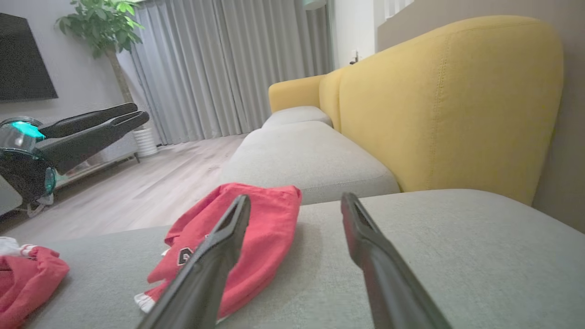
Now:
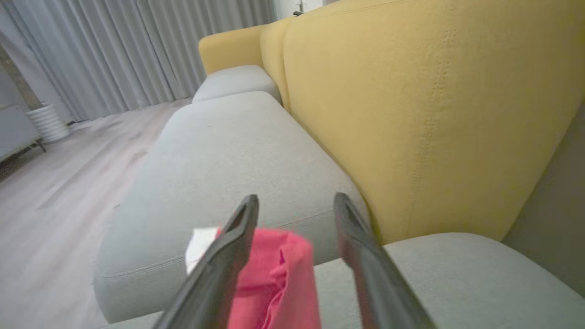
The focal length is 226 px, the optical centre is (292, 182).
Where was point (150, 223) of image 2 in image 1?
[243, 178]
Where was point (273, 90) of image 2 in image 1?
[327, 121]
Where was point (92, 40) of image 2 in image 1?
[187, 84]
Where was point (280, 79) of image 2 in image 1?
[334, 112]
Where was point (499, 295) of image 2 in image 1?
[477, 203]
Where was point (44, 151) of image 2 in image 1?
[138, 162]
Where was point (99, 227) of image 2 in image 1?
[181, 212]
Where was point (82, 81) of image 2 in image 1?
[174, 113]
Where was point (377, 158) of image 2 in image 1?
[405, 144]
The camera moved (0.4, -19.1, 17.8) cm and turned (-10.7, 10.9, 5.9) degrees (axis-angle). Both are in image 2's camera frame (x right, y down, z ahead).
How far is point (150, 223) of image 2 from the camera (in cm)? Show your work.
Match in image 1: (243, 178)
Lens distortion: small
Corrected for the turn = (243, 178) rotated by (10.7, -10.9, -5.9) degrees = (191, 141)
Shift in y = 141 - 223 = -82 px
Pixels from centre = 141 - 182 = -41 px
Depth = (focal length * move down - pixels from centre * move ahead) / shift = (226 * (-19.1) - (-41) * 17.8) / (-82) = (-4316.6 - (-729.8)) / (-82) = -3586.8 / (-82) = 43.7 cm
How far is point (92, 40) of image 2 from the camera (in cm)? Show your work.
Match in image 1: (187, 84)
Lens distortion: too large to triangulate
Estimated depth: about 252.4 cm
